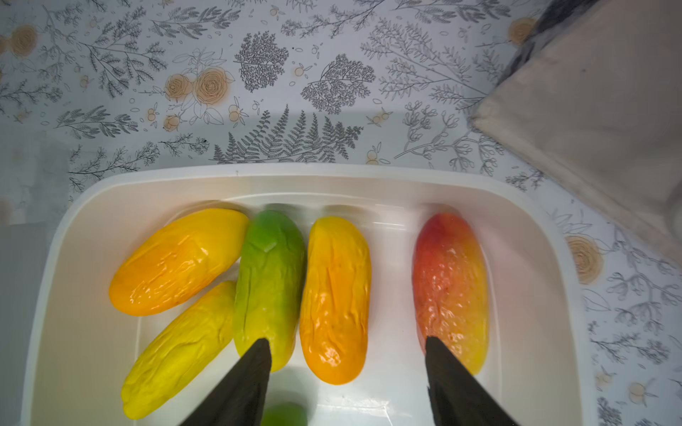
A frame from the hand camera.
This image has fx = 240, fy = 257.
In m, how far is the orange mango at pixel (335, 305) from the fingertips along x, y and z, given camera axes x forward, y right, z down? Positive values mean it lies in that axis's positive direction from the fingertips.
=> (0.072, -0.007, 0.008)
